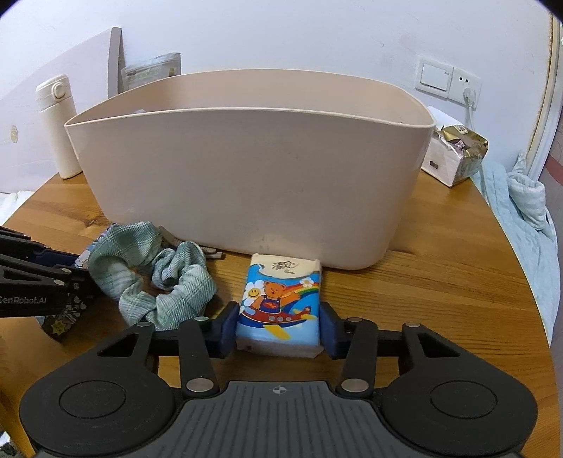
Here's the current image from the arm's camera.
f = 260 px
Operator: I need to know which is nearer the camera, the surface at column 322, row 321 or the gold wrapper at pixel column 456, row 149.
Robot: The surface at column 322, row 321.
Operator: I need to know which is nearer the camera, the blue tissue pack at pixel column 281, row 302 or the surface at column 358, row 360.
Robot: The surface at column 358, row 360.
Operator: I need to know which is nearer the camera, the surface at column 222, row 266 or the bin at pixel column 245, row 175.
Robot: The bin at pixel column 245, row 175.
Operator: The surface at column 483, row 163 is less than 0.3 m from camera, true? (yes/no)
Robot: No.
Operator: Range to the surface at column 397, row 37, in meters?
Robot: 0.398 m.
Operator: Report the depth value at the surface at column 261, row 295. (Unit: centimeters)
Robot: 14.0 cm.
